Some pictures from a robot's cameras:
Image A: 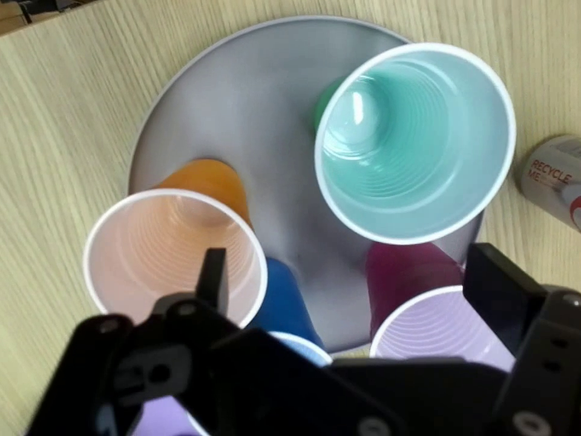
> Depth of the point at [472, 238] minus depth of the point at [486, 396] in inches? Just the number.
10.7
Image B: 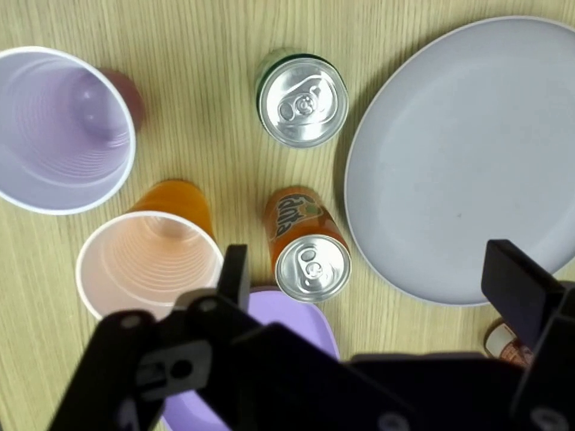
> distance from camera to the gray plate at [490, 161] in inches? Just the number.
15.7
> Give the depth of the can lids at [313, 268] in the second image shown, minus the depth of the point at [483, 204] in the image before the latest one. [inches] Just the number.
2.6
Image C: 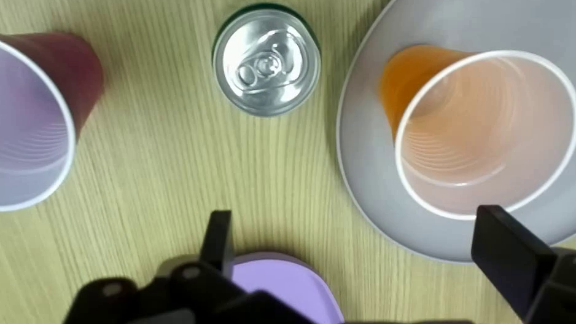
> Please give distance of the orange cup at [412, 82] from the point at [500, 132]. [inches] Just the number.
3.0
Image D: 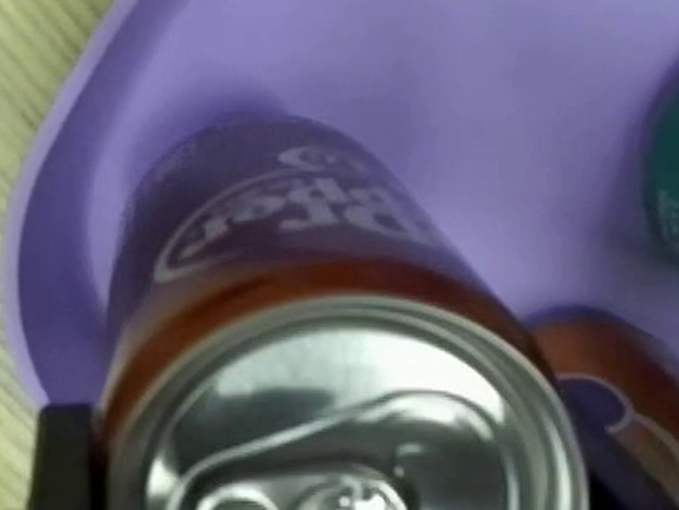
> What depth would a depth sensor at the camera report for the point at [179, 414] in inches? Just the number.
5.3
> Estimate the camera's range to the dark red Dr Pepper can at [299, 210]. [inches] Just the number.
6.3
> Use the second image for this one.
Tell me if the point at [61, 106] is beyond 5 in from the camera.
Yes.
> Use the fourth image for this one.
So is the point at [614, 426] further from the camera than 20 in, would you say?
No.
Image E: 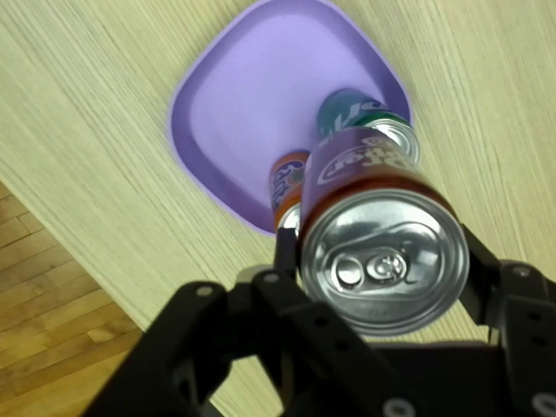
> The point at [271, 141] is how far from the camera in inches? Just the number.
15.1
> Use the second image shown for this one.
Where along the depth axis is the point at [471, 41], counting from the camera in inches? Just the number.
14.1
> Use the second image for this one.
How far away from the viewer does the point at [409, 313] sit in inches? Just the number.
17.8
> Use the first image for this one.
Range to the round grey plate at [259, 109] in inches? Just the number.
12.3
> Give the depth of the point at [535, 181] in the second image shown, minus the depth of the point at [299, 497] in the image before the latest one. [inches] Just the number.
10.7
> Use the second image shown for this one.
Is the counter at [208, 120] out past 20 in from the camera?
No.
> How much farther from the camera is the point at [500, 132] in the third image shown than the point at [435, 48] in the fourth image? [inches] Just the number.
1.6
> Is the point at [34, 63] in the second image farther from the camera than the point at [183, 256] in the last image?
No.
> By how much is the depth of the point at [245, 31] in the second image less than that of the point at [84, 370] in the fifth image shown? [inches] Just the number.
41.4
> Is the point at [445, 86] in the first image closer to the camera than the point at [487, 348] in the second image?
Yes.
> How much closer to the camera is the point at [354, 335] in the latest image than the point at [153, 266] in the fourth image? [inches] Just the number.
2.8
